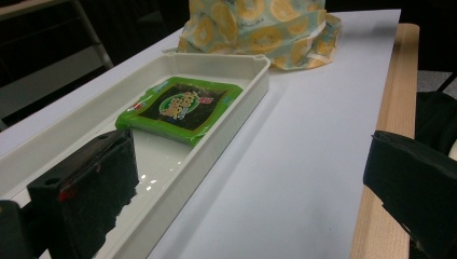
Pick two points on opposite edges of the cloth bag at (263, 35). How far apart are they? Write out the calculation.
Physical size ≈ 26.2 cm
Opposite edges: (181, 35), (337, 35)
Size in the image = 337 - 181 = 156 px
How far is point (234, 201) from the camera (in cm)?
19.8
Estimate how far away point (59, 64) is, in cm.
160.9
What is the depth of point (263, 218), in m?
0.182
